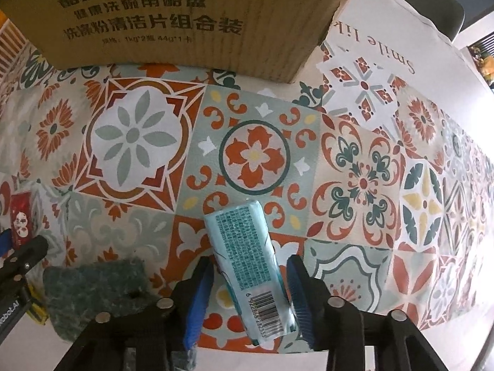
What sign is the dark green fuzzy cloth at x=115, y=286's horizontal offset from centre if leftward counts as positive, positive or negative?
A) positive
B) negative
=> A)
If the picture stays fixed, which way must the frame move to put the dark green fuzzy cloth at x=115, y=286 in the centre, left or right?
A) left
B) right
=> A)
